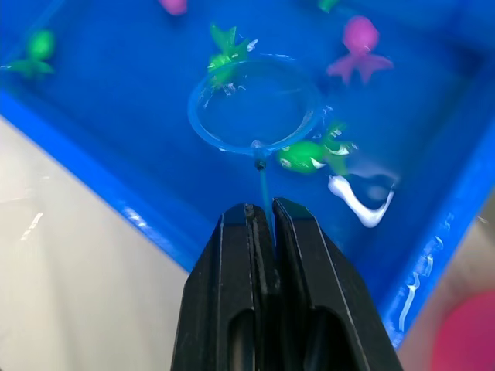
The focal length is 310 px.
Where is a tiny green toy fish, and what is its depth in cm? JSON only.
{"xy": [305, 158], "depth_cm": 15.3}
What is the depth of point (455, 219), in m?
0.10
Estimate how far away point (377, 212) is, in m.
0.15
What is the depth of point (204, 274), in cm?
6.4
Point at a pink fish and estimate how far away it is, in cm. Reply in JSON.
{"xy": [361, 35], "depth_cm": 16.3}
